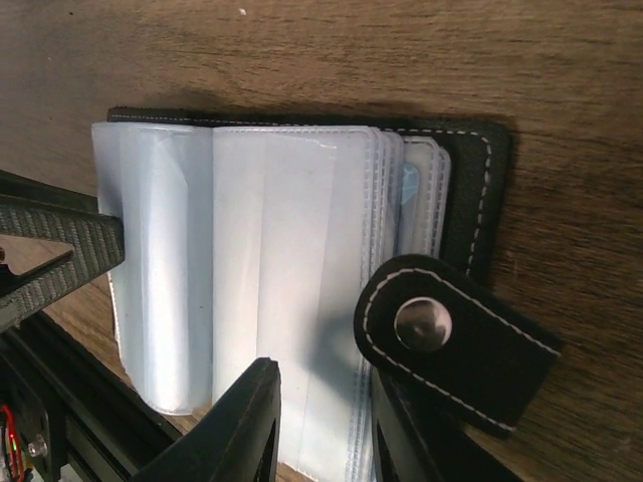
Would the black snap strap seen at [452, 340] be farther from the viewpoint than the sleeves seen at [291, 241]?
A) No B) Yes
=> A)
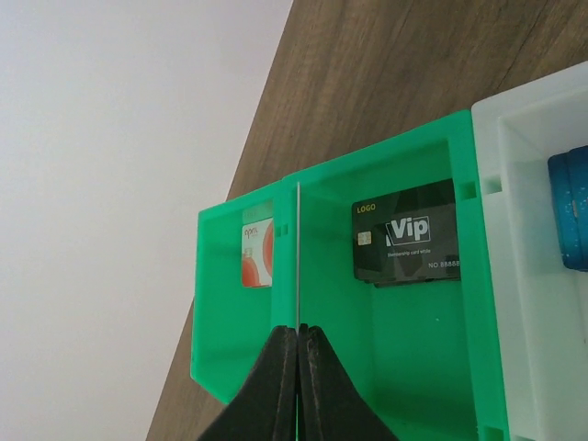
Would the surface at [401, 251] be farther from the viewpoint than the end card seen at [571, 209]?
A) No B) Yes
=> B)
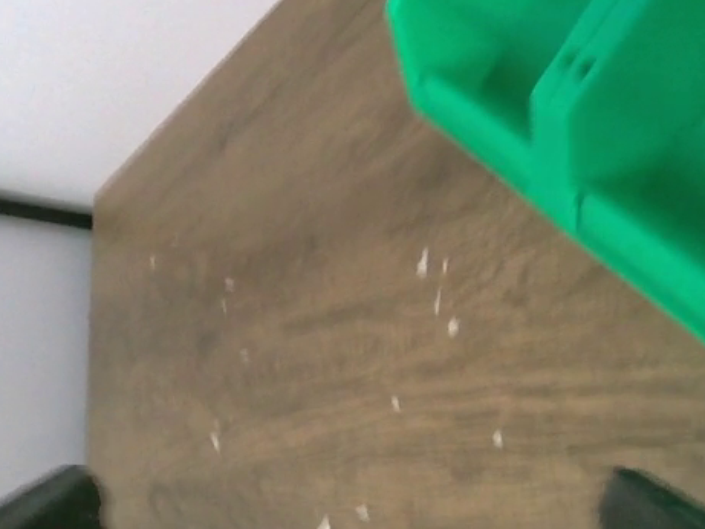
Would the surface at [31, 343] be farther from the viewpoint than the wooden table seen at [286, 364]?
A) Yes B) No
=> A)
